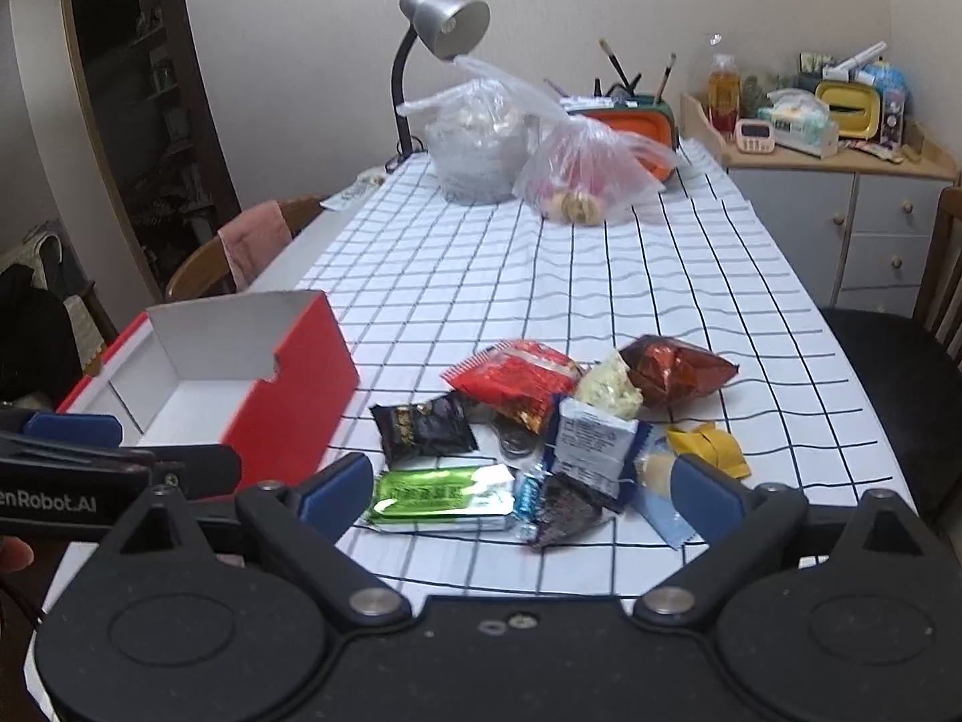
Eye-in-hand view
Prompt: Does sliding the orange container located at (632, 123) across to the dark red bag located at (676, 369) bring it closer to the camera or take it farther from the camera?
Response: closer

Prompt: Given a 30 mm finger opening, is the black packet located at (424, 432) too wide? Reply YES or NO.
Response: YES

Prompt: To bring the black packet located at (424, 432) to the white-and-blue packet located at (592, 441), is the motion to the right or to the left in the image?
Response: right

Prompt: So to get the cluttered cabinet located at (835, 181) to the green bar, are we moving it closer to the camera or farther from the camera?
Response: closer

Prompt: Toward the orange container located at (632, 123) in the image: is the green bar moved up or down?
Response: up

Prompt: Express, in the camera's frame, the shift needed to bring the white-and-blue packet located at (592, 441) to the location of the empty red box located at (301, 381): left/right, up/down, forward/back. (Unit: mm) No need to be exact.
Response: left 230 / up 35 / forward 51

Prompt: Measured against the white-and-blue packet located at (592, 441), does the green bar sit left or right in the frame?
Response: left

